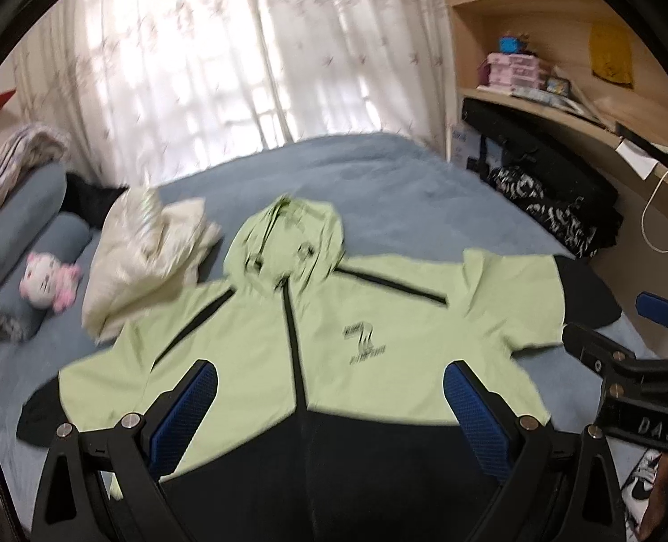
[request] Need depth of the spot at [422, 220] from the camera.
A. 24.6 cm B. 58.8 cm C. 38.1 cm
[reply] B.
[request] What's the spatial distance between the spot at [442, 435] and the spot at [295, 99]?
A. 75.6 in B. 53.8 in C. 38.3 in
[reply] B.
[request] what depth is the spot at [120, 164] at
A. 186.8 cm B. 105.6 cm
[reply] B.
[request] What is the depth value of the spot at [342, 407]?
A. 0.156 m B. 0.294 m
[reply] B.
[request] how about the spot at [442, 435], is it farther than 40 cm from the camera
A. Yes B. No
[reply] B.
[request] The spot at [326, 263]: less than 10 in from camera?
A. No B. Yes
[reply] A.
